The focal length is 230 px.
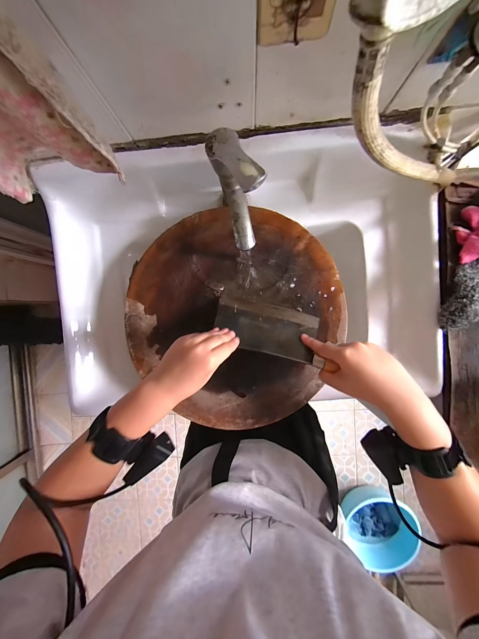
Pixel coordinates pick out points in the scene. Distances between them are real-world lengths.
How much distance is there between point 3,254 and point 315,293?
1.183 meters

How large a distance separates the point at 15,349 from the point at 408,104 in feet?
5.200

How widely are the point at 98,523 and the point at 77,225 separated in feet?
5.339

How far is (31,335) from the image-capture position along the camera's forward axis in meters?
1.143

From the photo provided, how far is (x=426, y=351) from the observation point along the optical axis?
0.410 meters

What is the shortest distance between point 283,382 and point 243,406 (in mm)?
79

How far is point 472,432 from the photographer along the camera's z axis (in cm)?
40.2

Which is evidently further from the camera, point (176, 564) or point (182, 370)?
point (182, 370)

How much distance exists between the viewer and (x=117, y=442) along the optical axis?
275mm

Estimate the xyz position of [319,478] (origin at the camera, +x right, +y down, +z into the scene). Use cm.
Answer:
(13.0, 25.9, 37.5)

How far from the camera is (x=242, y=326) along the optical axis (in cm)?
36.9

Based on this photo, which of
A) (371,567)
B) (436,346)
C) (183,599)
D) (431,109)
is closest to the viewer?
(183,599)

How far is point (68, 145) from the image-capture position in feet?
0.849

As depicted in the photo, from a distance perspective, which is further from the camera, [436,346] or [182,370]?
[436,346]

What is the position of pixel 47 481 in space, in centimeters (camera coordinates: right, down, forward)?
(-21.7, 18.3, 26.1)

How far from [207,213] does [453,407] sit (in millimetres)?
551

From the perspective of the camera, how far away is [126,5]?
21.3cm

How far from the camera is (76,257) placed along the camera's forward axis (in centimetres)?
44.3

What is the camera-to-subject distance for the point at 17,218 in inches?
36.18

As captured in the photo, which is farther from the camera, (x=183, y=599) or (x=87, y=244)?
(x=87, y=244)

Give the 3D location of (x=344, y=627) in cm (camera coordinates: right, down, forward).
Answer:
(7.0, 20.6, 15.4)

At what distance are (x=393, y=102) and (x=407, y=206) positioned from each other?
0.156 meters

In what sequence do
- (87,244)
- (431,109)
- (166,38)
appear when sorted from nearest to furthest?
(166,38) < (431,109) < (87,244)
